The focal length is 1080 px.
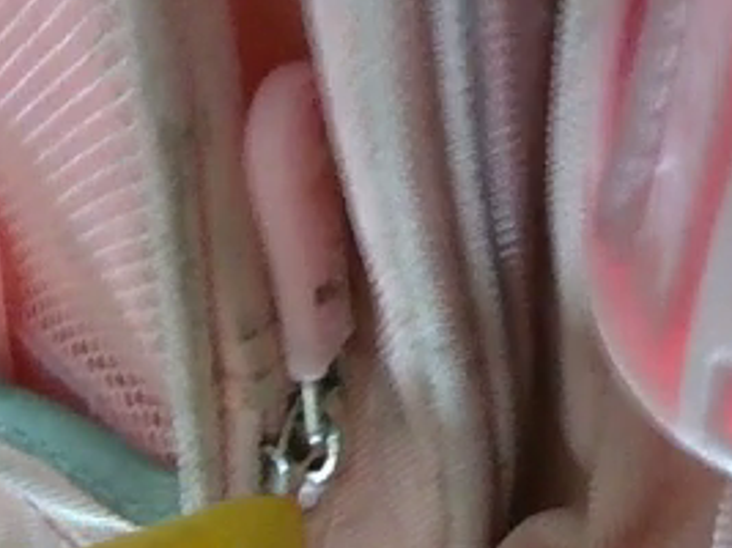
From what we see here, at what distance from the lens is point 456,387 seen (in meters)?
0.092

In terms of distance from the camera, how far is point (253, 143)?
0.100 m

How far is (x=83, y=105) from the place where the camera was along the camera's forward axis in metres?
0.110

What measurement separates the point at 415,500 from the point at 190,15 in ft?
0.159

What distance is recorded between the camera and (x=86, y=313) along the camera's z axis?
0.426ft

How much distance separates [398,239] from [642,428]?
24 mm

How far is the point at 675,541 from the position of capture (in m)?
0.078

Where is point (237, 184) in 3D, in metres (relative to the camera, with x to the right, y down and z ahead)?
(-0.012, -0.009, 0.105)

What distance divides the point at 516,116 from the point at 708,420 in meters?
0.026

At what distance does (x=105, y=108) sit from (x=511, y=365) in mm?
47

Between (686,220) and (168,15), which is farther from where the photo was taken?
(168,15)

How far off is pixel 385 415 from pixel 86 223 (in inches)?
1.60

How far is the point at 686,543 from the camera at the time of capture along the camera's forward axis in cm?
7.7

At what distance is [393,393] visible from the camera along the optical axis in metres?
0.100

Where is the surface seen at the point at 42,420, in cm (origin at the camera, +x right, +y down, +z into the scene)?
(-4.1, 1.8, 14.6)

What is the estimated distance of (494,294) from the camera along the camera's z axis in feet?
0.288

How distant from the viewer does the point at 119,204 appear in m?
0.113

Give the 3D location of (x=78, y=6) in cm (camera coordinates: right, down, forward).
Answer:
(-2.7, -2.5, 10.3)
